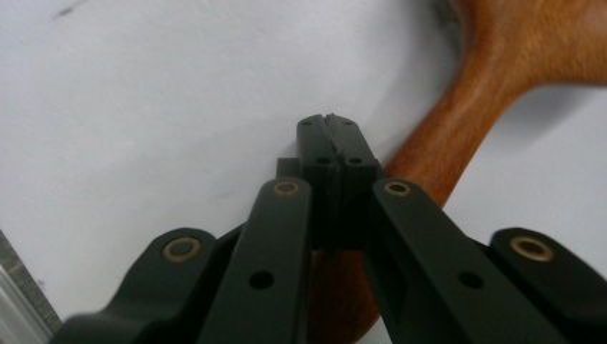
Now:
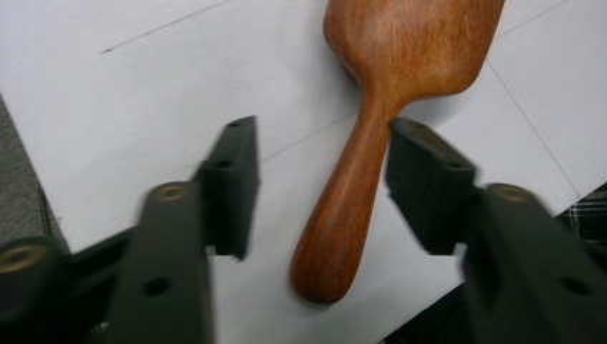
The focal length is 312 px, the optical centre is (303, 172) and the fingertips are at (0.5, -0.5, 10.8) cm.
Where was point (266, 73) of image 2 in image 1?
[323, 40]
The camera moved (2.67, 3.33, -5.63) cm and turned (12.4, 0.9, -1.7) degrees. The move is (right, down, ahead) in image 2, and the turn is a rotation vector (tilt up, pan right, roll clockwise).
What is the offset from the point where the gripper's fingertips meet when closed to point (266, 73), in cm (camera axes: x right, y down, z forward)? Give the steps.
Match in image 1: (323, 40)
Lens distortion: small
Corrected for the turn = (323, 40) rotated by (-12.4, -0.9, 1.7) degrees = (320, 115)
Disparity in x = 320 - 266 = 54 px
Pixels from centre = 320 - 303 = 17 px
Depth = (focal length * move right - pixels from centre * move ahead) / disparity = (312 * 2.67 - 17 * (-5.63)) / 54 = (833.04 - (-95.71)) / 54 = 928.75 / 54 = 17.2 cm
Right of the camera = (x - centre x) * depth / focal length = (266 - 303) * 17.2 / 312 = -2.0 cm
Down from the camera = (y - centre y) * depth / focal length = (73 - 172) * 17.2 / 312 = -5.5 cm
Offset = (right, down, depth) - fingertips = (-2.0, -5.5, 17.2) - (0.5, -0.5, 10.8) = (-2.5, -5.0, 6.4) cm
Between the fingers? no
